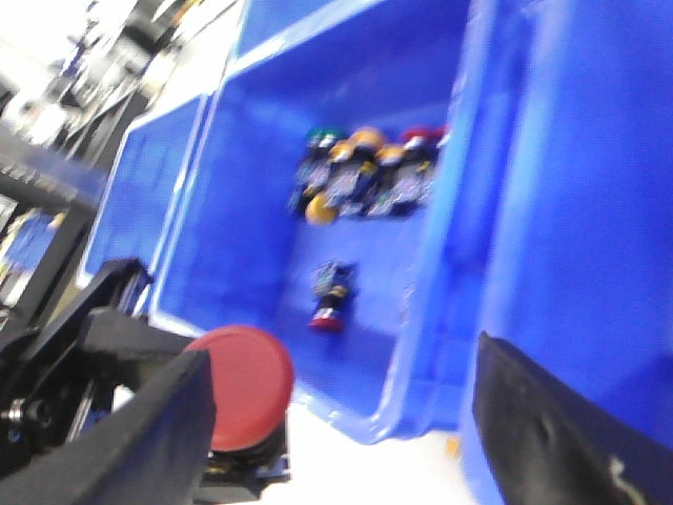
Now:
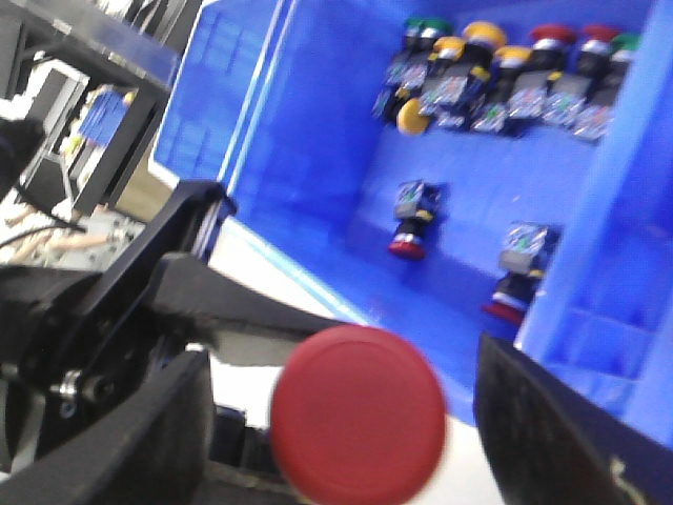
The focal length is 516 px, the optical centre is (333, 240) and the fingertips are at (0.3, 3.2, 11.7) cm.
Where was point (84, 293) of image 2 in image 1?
[27, 345]
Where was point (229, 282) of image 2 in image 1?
[144, 325]
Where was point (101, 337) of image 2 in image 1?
[41, 374]
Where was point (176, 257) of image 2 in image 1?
[101, 311]
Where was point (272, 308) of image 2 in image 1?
[179, 340]
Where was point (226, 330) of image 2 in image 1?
[143, 361]
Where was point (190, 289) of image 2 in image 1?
[113, 333]
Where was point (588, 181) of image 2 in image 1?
[427, 233]
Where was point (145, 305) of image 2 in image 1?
[77, 348]
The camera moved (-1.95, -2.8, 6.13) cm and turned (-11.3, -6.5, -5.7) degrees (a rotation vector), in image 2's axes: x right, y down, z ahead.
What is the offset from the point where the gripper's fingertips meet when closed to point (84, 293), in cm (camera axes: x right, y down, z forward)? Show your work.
Match in image 1: (27, 345)
Lens distortion: small
Corrected for the turn = (27, 345) rotated by (11.3, 6.5, 5.7) degrees = (102, 213)
Shift in y = 213 - 293 = -80 px
Pixels from centre = 213 - 240 = -27 px
Depth = (focal length * move down - pixels from centre * move ahead) / shift = (516 * (-2.8) - (-27) * 6.13) / (-80) = (-1444.8 - (-165.51)) / (-80) = -1279.29 / (-80) = 16.0 cm
Right of the camera = (x - centre x) * depth / focal length = (84 - 333) * 16.0 / 516 = -7.7 cm
Down from the camera = (y - centre y) * depth / focal length = (293 - 240) * 16.0 / 516 = 1.6 cm
From the fingertips = (right, down, depth) - fingertips = (-7.7, 1.6, 16.0) - (0.3, 3.2, 11.7) = (-8.0, -1.6, 4.3) cm
Is that point where the fingertips would close? no
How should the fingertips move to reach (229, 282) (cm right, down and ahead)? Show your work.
Match in image 1: (144, 325)
Lens distortion: small
Corrected for the turn = (144, 325) rotated by (11.3, 6.5, 5.7) degrees = (207, 206)
Shift in y = 206 - 282 = -76 px
Pixels from centre = 206 - 240 = -34 px
Depth = (focal length * move down - pixels from centre * move ahead) / shift = (516 * (-2.8) - (-34) * 6.13) / (-76) = (-1444.8 - (-208.42)) / (-76) = -1236.38 / (-76) = 16.3 cm
Right of the camera = (x - centre x) * depth / focal length = (229 - 333) * 16.3 / 516 = -3.3 cm
Down from the camera = (y - centre y) * depth / focal length = (282 - 240) * 16.3 / 516 = 1.3 cm
From the fingertips = (right, down, depth) - fingertips = (-3.3, 1.3, 16.3) - (0.3, 3.2, 11.7) = (-3.6, -1.9, 4.6) cm
Is that point where the fingertips would close? no
